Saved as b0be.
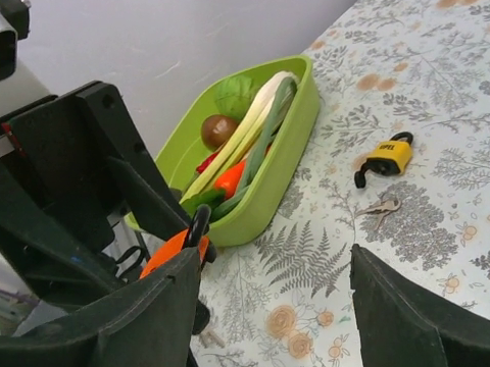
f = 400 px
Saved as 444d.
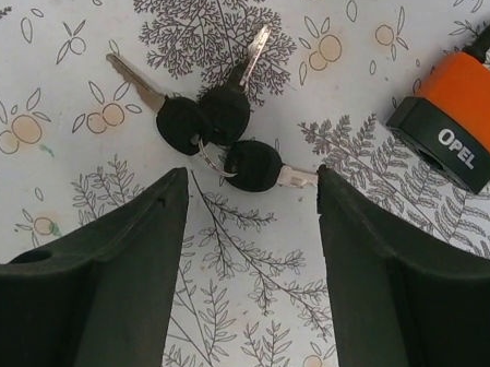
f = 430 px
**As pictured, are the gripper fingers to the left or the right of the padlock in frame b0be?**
Left

